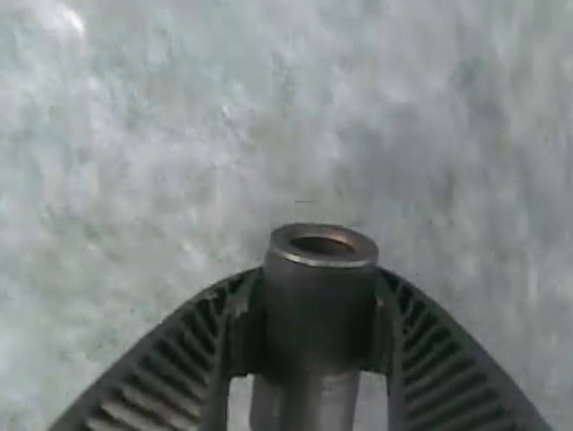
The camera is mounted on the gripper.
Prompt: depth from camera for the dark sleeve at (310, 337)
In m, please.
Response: 0.106 metres

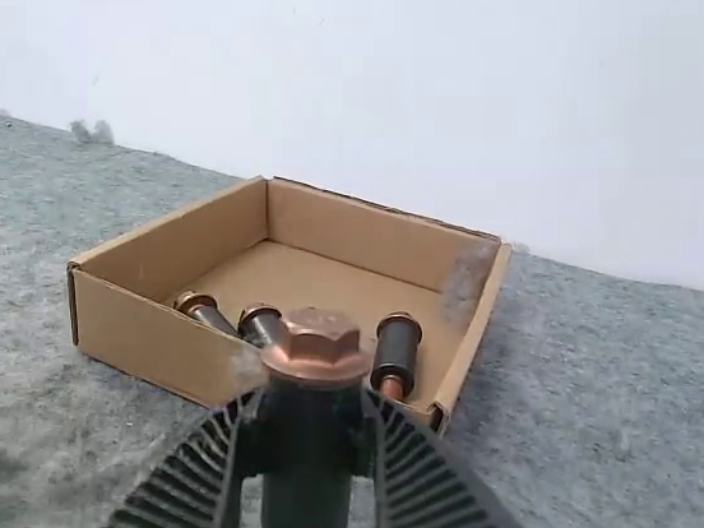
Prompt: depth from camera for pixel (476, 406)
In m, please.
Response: 0.240 metres

